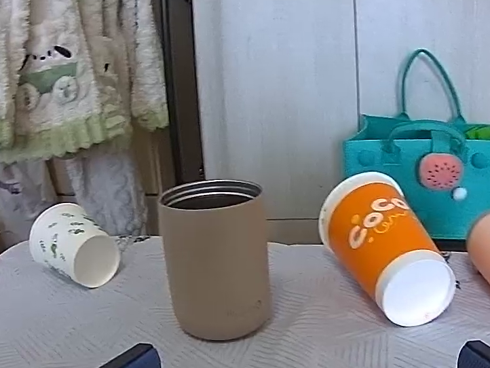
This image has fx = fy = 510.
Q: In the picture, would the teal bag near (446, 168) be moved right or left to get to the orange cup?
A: Left.
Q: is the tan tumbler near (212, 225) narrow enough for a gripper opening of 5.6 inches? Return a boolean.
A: True
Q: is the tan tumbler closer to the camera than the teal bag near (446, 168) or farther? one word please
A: Closer.
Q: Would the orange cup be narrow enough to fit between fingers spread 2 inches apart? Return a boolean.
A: False
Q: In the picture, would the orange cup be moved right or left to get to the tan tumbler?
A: Left.
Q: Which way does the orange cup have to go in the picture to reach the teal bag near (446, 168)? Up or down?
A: Up.
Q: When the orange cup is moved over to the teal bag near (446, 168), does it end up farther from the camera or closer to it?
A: Farther.
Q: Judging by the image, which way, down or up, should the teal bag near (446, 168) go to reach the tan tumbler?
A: Down.
